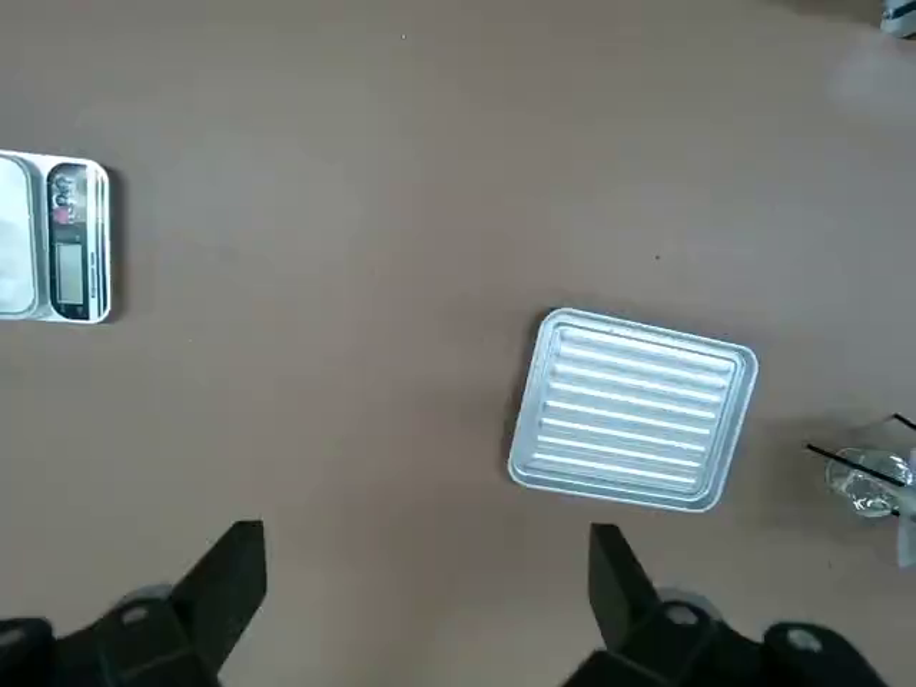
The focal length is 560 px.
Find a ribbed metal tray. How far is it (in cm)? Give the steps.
Location: (631, 415)
Edge pixels: (614, 498), (652, 327)
Span in the image = √((652 - 614)² + (498 - 327)²) = 175 px
True span ≈ 19.7 cm
Distance = focal length × true span / span in the image = 560 × 19.7 / 175 = 63.0 cm
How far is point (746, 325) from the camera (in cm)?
61.9
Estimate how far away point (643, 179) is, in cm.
57.4
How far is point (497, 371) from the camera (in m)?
0.59
